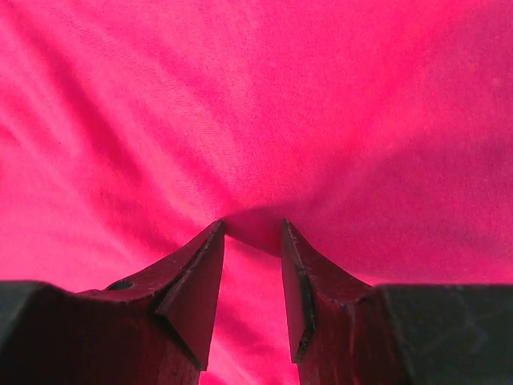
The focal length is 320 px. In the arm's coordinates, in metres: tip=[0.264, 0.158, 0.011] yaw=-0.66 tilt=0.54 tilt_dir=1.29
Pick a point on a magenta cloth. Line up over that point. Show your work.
Magenta cloth: pixel (353, 119)
Spot straight below the gripper: (251, 230)
Gap right in the image ~ 0.042 m
Gap up in the image ~ 0.054 m
Image right, in the arm's axes = (cos(yaw), sin(yaw)) = (cos(-0.66), sin(-0.66)) = (0.790, -0.613)
Image up, in the arm's axes = (-sin(yaw), cos(yaw)) = (0.613, 0.790)
Move = gap right * image right + gap up * image up = 0.042 * (0.790, -0.613) + 0.054 * (0.613, 0.790) = (0.066, 0.017) m
Goal = tip + move = (0.264, 0.158) + (0.066, 0.017) = (0.330, 0.175) m
Distance to move = sqrt(0.066**2 + 0.017**2) = 0.068 m
Lined up to begin with (within 0.02 m)? 0.068 >= 0.02, so no
